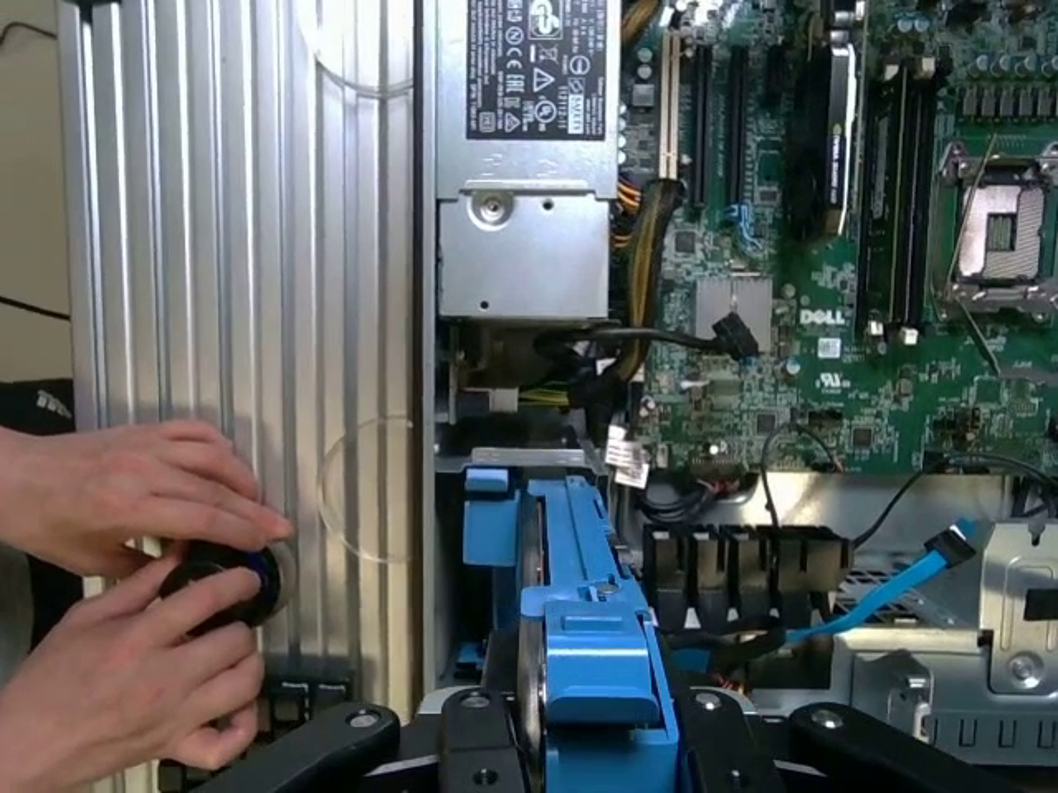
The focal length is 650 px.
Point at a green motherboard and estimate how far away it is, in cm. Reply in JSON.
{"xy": [901, 321], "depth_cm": 37.1}
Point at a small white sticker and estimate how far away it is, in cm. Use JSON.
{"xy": [829, 347], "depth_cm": 38.6}
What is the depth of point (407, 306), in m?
0.413
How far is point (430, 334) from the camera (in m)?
0.241
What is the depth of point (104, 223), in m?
0.413
